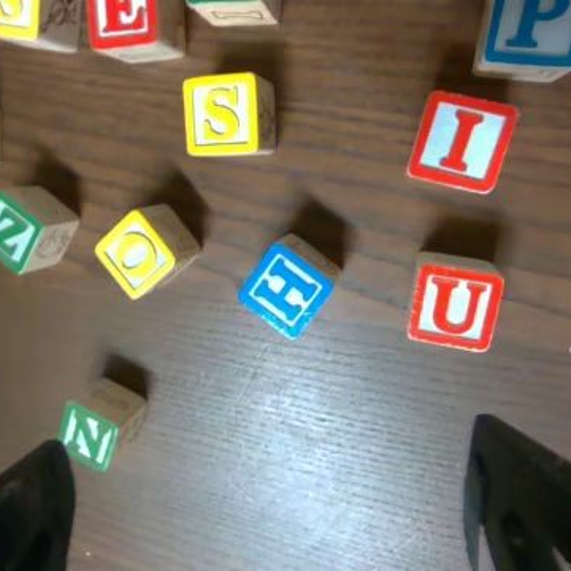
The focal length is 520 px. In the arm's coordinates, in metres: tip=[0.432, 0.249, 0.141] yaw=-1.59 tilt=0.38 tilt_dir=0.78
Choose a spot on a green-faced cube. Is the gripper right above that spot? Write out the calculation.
Green-faced cube: pixel (30, 224)
Spot straight below the gripper: (346, 308)
Offset right in the image ≈ -0.140 m
Offset up in the image ≈ 0.037 m
Image right, in the arm's axes = (cos(yaw), sin(yaw)) = (cos(-1.59), sin(-1.59)) = (-0.019, -1.000)
Image up, in the arm's axes = (-sin(yaw), cos(yaw)) = (1.000, -0.019)
Move = offset right × image right + offset up × image up = -0.140 × (-0.019, -1.000) + 0.037 × (1.000, -0.019) = (0.040, 0.139) m
New position = tip + move = (0.432, 0.249) + (0.040, 0.139) = (0.472, 0.388) m
Distance to move = √(0.040² + 0.139²) = 0.145 m
Lined up (within 0.02 m)? 0.145 ≥ 0.02, so no
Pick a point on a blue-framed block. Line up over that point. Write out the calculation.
Blue-framed block: pixel (284, 291)
Spot straight below the gripper: (346, 308)
Offset right in the image ≈ -0.021 m
Offset up in the image ≈ 0.013 m
Image right, in the arm's axes = (cos(yaw), sin(yaw)) = (cos(-1.59), sin(-1.59)) = (-0.019, -1.000)
Image up, in the arm's axes = (-sin(yaw), cos(yaw)) = (1.000, -0.019)
Move = offset right × image right + offset up × image up = -0.021 × (-0.019, -1.000) + 0.013 × (1.000, -0.019) = (0.013, 0.021) m
New position = tip + move = (0.432, 0.249) + (0.013, 0.021) = (0.445, 0.270) m
Distance to move = √(0.013² + 0.021²) = 0.025 m
Lined up before moving (within 0.02 m)? 0.025 ≥ 0.02, so no
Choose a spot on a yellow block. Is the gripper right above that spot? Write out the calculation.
Yellow block: pixel (221, 95)
Spot straight below the gripper: (346, 308)
Offset right in the image ≈ -0.046 m
Offset up in the image ≈ 0.089 m
Image right, in the arm's axes = (cos(yaw), sin(yaw)) = (cos(-1.59), sin(-1.59)) = (-0.019, -1.000)
Image up, in the arm's axes = (-sin(yaw), cos(yaw)) = (1.000, -0.019)
Move = offset right × image right + offset up × image up = -0.046 × (-0.019, -1.000) + 0.089 × (1.000, -0.019) = (0.090, 0.044) m
New position = tip + move = (0.432, 0.249) + (0.090, 0.044) = (0.522, 0.293) m
Distance to move = √(0.090² + 0.044²) = 0.100 m
Lined up (within 0.02 m)? 0.100 ≥ 0.02, so no
